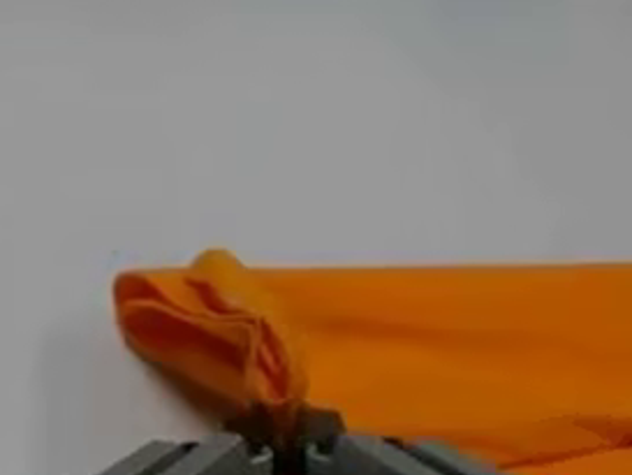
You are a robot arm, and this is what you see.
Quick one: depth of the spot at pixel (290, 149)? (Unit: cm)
37.4
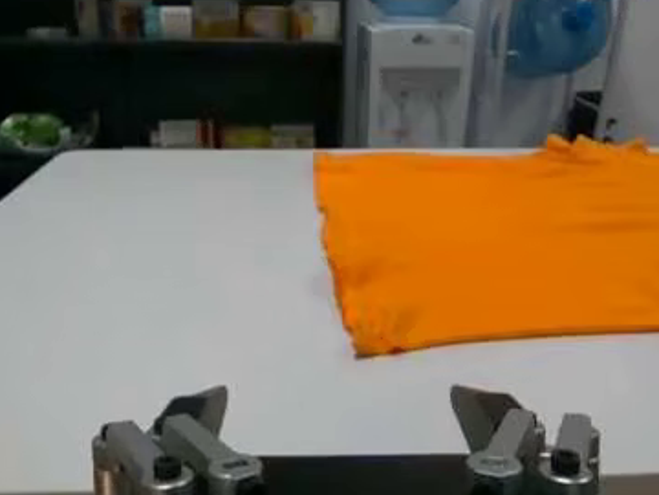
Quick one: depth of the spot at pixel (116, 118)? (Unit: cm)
208.2
